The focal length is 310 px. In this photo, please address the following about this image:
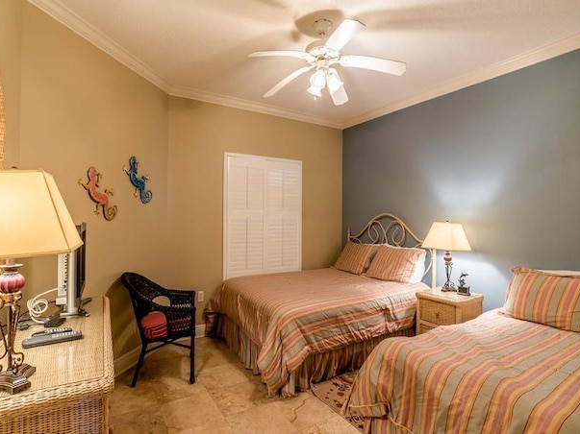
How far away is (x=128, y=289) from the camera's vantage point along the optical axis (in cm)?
255

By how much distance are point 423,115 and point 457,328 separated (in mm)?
2458

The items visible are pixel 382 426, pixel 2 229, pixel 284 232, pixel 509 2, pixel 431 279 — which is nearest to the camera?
pixel 2 229

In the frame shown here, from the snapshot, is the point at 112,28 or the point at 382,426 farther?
the point at 112,28

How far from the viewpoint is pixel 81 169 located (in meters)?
2.31

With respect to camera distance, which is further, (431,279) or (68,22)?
(431,279)

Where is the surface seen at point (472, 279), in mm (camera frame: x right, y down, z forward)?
(1767, 611, 3084)

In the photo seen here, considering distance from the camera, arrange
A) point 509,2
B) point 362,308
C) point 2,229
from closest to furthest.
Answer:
1. point 2,229
2. point 509,2
3. point 362,308

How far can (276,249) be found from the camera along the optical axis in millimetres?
4098

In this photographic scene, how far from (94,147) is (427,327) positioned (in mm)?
3211

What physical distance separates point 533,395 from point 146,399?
7.89 feet

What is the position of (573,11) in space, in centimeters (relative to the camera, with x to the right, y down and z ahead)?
(191, -139, 216)

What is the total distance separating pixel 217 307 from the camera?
3526 mm

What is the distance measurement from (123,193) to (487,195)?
3346 millimetres

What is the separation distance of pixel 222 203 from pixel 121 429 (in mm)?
2309

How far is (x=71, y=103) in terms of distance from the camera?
221 cm

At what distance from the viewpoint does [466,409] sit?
1.36 meters

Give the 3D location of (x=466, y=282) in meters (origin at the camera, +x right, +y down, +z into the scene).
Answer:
(1.73, 0.65, 3.13)

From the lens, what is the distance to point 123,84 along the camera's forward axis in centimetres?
273

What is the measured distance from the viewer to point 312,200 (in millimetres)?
4434

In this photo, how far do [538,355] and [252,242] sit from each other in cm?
289

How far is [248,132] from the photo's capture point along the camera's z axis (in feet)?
12.7
